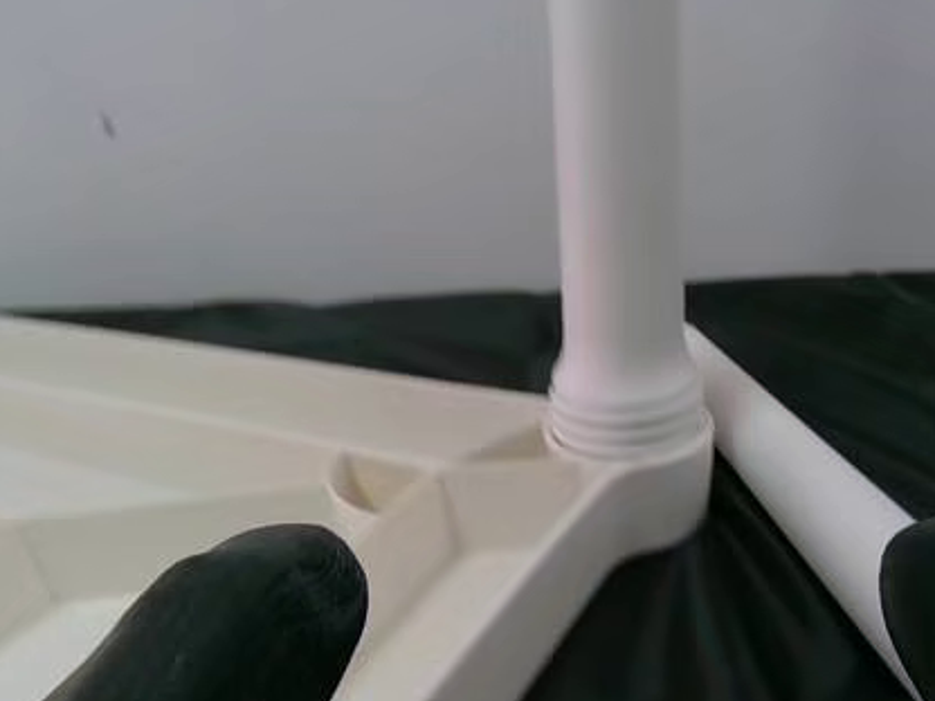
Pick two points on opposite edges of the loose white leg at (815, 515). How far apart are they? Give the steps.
True span ~ 3.0 cm
Opposite edges: (787, 538), (864, 477)
Apparent span = sqrt((864 - 787)**2 + (538 - 477)**2) = 98 px
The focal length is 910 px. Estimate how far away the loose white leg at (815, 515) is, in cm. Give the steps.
Depth = focal length * true span / apparent span = 910 * 3.0 / 98 = 27.9 cm
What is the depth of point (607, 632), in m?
0.265
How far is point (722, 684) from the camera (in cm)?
24.4
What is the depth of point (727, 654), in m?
0.254
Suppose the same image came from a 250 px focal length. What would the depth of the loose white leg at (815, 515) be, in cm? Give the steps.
Depth = focal length * true span / apparent span = 250 * 3.0 / 98 = 7.7 cm
